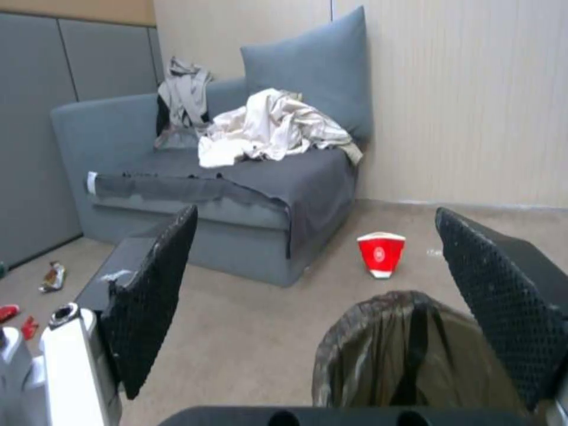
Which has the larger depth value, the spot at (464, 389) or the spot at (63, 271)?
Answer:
the spot at (63, 271)
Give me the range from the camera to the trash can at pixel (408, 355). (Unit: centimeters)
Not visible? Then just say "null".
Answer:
approx. 42 cm
